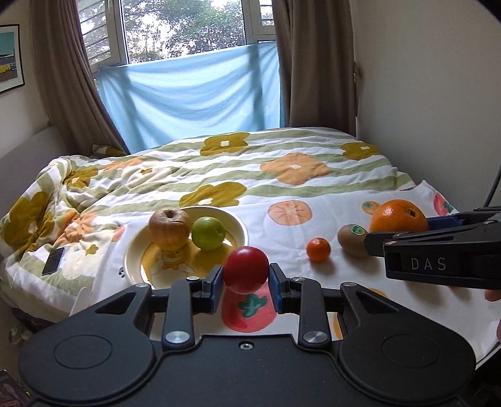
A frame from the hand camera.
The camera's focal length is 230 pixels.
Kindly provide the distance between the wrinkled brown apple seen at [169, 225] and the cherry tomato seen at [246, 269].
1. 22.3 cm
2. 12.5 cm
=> 1
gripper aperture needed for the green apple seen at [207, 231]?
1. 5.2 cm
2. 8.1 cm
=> 1
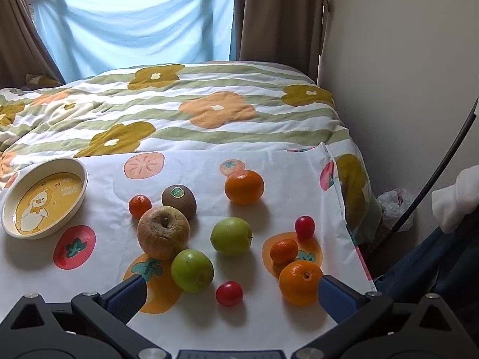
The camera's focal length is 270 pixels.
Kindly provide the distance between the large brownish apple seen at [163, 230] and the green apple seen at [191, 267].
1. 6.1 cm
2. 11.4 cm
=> 1
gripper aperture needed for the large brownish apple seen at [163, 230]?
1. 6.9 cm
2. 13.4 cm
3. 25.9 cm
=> 1
